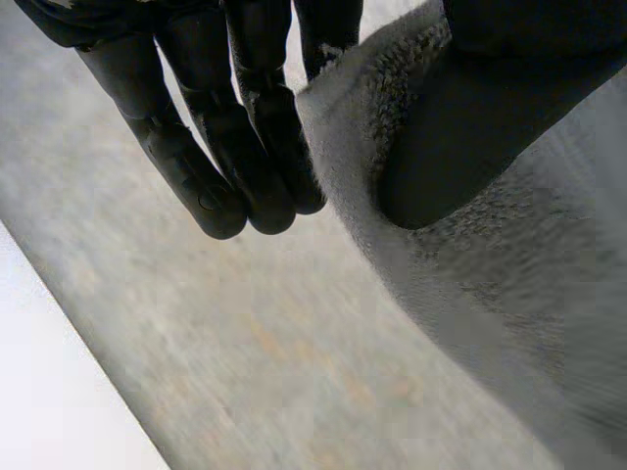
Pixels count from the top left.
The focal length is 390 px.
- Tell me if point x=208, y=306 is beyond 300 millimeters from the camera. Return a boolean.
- true
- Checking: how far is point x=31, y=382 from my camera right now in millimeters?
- 584 millimeters
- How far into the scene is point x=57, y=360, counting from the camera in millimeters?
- 615 millimeters
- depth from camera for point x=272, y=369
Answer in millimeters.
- 553 millimeters
